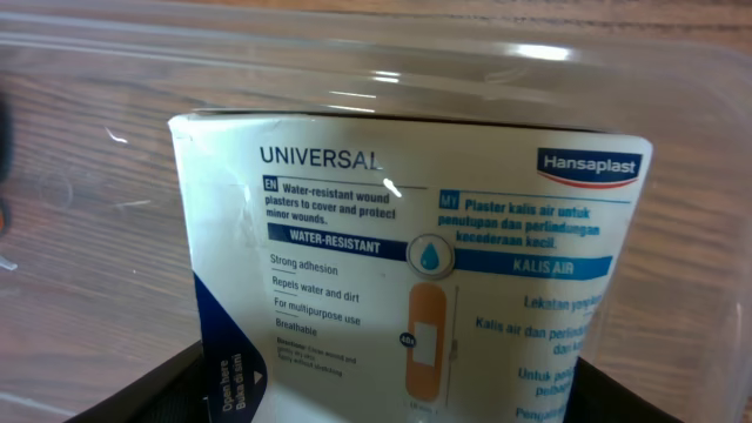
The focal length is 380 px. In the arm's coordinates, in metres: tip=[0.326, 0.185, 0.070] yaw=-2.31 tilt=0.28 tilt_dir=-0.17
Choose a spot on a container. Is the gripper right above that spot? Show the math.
Container: pixel (113, 65)
Spot straight below the gripper: (371, 349)
Offset right in the picture ≈ -0.140 m
Offset up in the picture ≈ 0.086 m
Picture right, in the arm's axes = (cos(yaw), sin(yaw)) = (cos(-2.31), sin(-2.31)) = (-0.674, -0.739)
Picture up, in the arm's axes = (-sin(yaw), cos(yaw)) = (0.739, -0.674)
Move = offset right * picture right + offset up * picture up = -0.140 * (-0.674, -0.739) + 0.086 * (0.739, -0.674) = (0.158, 0.045) m
Goal = tip + move = (0.326, 0.185) + (0.158, 0.045) = (0.484, 0.230) m
Distance to move = sqrt(0.158^2 + 0.045^2) = 0.164 m
Lined up (within 0.02 m)? 0.164 >= 0.02, so no
